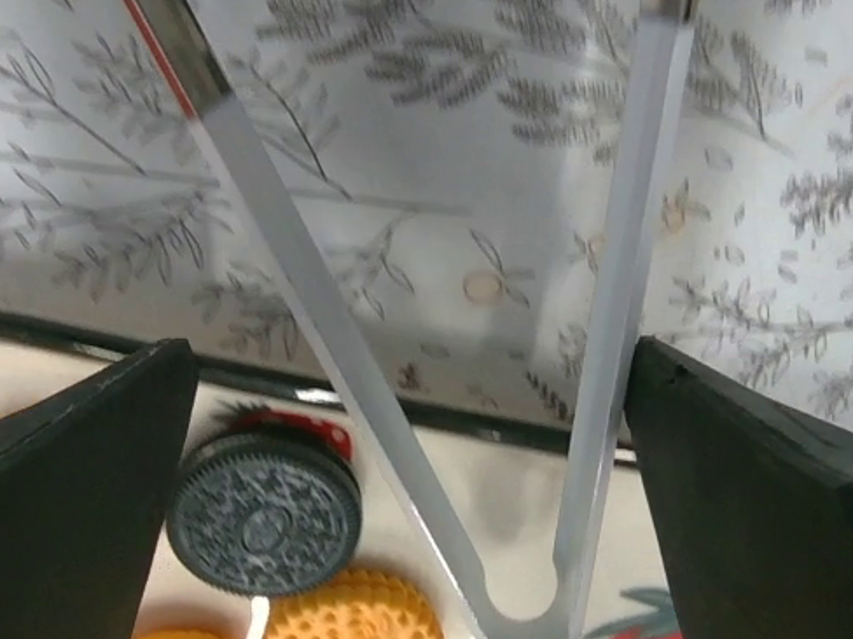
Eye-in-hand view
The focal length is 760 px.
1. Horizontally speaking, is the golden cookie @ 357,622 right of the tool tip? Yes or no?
No
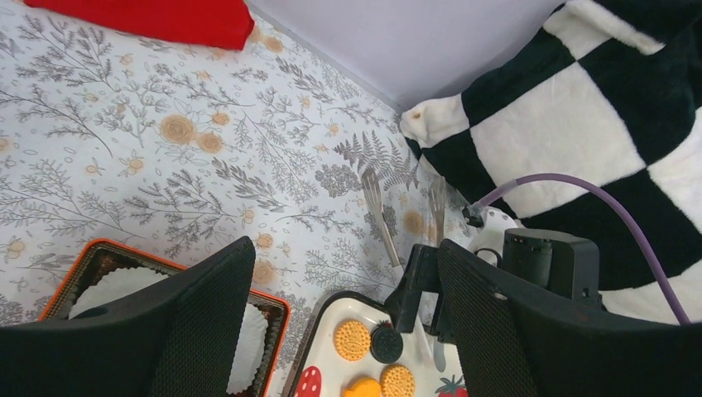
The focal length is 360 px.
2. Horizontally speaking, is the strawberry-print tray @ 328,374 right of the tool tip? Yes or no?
No
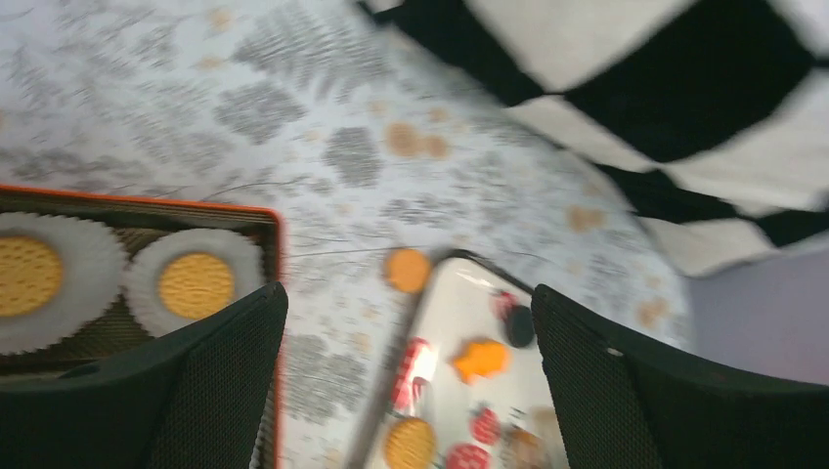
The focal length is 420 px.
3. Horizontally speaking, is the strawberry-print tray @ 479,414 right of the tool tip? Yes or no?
Yes
